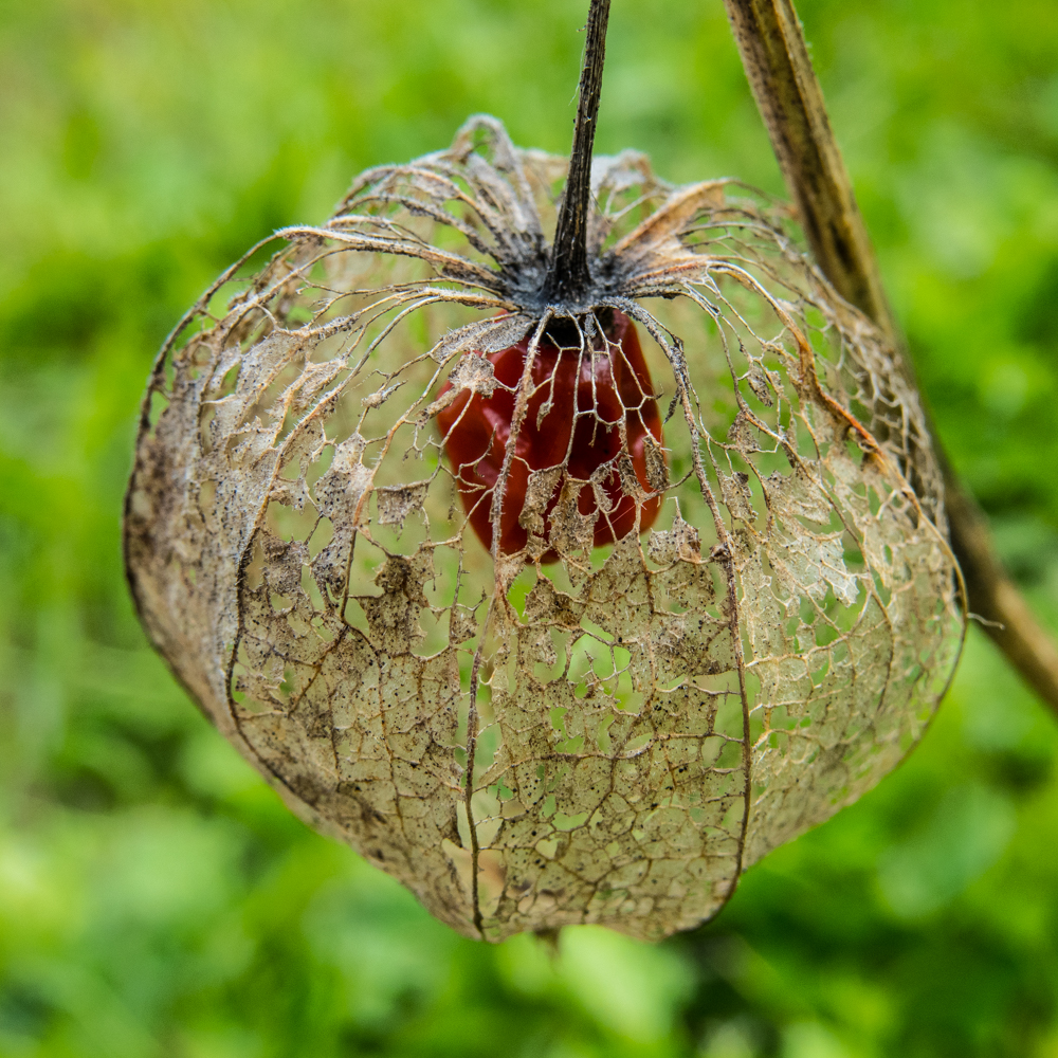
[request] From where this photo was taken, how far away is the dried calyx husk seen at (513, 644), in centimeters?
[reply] Somewhere near 9.3 cm.
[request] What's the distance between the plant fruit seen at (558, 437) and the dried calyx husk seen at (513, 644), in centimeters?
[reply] ~1.2 cm
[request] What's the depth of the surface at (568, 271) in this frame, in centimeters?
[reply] I'd say 9.7 cm.
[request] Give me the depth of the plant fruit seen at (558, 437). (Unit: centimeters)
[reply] That's 9.5 cm.
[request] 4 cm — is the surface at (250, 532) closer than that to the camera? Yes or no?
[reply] No.
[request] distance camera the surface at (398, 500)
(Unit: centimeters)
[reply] It's roughly 9.4 cm from the lens.
